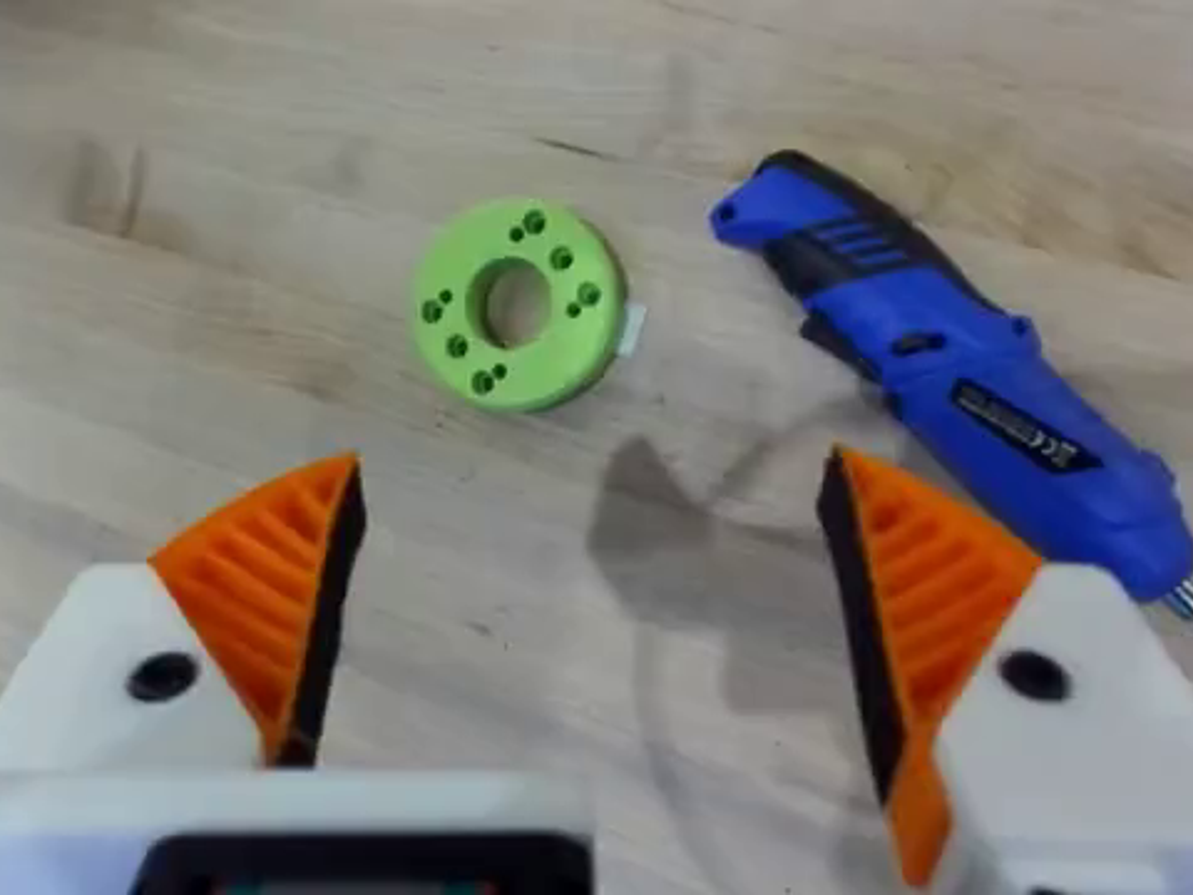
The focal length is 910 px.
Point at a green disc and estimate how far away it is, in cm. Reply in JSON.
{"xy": [510, 232], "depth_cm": 37.7}
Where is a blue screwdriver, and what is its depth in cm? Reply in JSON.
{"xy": [1079, 493], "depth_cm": 29.7}
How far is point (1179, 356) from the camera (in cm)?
33.1
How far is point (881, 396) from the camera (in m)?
0.358
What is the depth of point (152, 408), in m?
0.445
